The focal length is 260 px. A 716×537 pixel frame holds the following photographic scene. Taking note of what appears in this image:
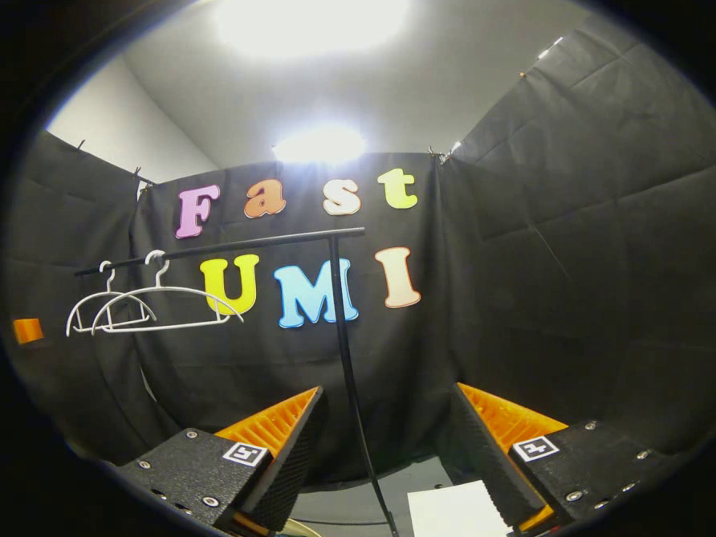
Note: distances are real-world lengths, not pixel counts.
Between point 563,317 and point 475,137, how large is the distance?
0.894 metres

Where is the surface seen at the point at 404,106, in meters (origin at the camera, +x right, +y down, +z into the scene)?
(0.472, -2.115, 2.389)

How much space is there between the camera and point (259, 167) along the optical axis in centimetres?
135.0

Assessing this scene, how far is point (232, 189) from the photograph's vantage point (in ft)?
4.279

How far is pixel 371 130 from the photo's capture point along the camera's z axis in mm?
2921

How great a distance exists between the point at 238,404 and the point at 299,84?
300.9 cm

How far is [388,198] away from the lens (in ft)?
4.359

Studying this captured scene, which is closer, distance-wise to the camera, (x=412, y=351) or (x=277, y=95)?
(x=412, y=351)

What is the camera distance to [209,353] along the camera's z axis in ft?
3.372

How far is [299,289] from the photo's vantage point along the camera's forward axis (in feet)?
3.887

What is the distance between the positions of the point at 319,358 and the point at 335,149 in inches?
129.54

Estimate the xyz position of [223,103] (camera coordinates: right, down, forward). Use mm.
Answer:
(-1578, -2074, 2018)

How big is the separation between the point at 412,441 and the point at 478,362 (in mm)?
647

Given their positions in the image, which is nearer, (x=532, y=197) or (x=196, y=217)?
(x=532, y=197)

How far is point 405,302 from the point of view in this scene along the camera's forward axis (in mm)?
1193

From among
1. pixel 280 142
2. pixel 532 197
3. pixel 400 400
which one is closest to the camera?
pixel 532 197

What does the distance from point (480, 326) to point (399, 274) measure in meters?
0.470

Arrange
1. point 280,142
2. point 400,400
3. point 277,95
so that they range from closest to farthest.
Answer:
point 400,400, point 277,95, point 280,142

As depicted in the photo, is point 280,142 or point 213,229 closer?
point 213,229

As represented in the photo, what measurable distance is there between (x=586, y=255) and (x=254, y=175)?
5.153 ft

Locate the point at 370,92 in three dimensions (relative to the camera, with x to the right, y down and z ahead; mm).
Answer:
(63, -2133, 2167)

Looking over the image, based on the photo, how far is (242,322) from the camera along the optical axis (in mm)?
1112

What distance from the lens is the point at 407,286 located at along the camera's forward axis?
1.213m
